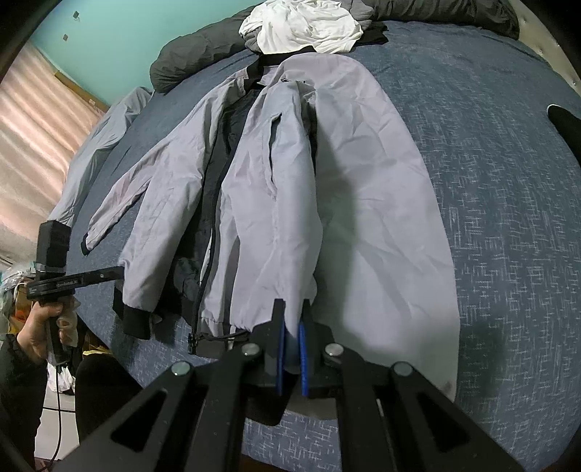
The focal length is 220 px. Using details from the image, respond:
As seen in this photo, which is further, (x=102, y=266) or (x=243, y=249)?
(x=102, y=266)

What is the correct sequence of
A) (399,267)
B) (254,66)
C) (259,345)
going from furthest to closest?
(254,66) > (399,267) > (259,345)

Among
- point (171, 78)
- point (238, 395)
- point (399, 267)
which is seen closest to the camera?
point (238, 395)

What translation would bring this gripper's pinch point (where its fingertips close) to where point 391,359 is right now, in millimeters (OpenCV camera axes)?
(82, 51, 23)

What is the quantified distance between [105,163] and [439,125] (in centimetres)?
138.5

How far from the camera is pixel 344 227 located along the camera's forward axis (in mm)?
210

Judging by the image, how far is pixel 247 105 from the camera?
0.386m

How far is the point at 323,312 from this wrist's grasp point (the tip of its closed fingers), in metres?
0.062

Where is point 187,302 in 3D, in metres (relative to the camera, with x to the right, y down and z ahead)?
(-0.127, 0.064, 0.257)

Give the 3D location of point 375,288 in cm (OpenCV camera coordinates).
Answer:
(7.4, 3.1, 17.8)

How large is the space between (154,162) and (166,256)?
36.2cm

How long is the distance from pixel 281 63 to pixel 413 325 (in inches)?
20.38

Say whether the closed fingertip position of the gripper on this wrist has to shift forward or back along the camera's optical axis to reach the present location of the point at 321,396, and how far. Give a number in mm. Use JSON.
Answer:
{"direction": "back", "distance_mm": 57}

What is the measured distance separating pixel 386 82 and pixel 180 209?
0.421 meters

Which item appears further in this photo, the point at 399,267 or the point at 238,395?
the point at 399,267

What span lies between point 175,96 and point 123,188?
0.575m

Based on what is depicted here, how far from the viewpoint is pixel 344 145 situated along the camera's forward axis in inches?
9.63

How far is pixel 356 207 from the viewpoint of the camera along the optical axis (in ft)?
0.711

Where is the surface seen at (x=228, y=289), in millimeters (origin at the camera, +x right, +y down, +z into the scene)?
(-61, 39, 220)

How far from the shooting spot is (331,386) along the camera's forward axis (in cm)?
7.1

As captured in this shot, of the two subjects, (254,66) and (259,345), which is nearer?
(259,345)

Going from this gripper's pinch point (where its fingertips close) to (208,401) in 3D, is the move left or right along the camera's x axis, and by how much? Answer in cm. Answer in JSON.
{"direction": "left", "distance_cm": 2.7}

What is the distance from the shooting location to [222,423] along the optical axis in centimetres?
4.8

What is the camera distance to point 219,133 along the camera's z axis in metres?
0.369

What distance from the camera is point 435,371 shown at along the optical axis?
13.7 centimetres

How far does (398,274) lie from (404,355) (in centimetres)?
7.1

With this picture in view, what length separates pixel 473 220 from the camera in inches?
6.59
